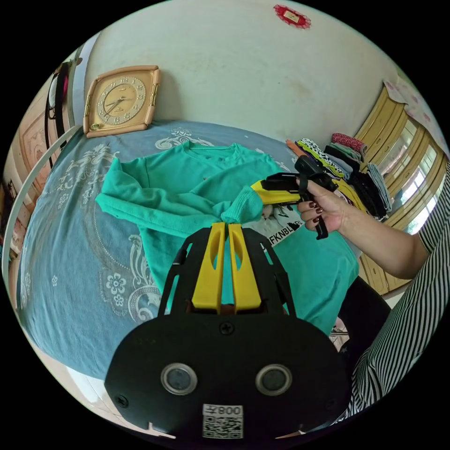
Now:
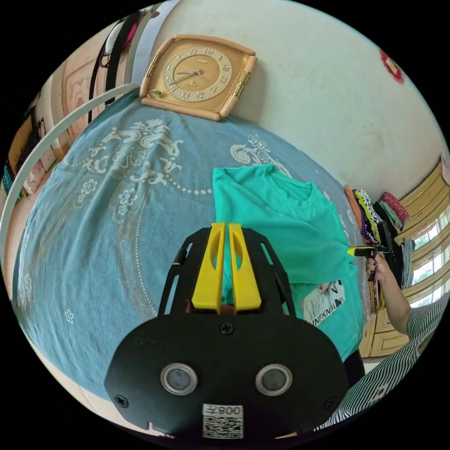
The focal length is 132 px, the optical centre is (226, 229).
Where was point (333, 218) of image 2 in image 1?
[267, 163]
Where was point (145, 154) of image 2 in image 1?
[95, 167]
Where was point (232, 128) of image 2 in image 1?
[157, 129]
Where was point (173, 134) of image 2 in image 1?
[112, 149]
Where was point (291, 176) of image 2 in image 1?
[213, 145]
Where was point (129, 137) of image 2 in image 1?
[83, 162]
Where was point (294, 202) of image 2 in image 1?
[214, 159]
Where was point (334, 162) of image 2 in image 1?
[265, 124]
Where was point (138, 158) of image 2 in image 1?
[91, 171]
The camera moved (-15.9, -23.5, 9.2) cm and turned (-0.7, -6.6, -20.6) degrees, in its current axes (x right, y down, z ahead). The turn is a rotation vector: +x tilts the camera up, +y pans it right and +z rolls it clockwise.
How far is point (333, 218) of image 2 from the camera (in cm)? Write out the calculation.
Same point in image 1: (267, 163)
Lens distortion: too large to triangulate
Estimated depth: about 64.4 cm
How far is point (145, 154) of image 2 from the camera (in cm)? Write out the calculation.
Same point in image 1: (95, 167)
Lens distortion: too large to triangulate
Estimated depth: about 35.6 cm
